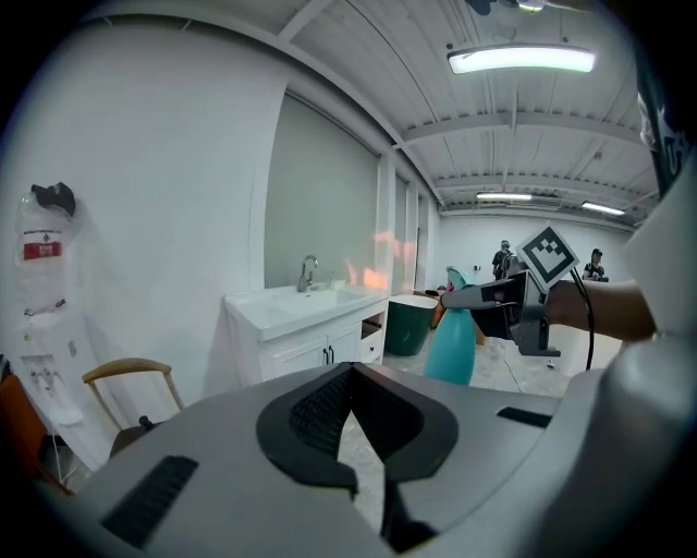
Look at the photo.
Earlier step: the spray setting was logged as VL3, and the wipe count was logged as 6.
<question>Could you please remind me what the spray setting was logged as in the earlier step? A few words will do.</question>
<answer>It was VL3</answer>
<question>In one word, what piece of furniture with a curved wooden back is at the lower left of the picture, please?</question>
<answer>Chair</answer>
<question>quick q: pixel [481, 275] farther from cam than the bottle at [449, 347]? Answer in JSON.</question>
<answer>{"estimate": true}</answer>
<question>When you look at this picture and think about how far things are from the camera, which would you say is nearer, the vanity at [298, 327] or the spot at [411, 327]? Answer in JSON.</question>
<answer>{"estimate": "vanity"}</answer>
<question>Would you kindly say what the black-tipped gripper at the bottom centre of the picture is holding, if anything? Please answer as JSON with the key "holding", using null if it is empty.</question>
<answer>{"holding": null}</answer>
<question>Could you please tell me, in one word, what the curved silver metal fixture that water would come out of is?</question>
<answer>Faucet</answer>
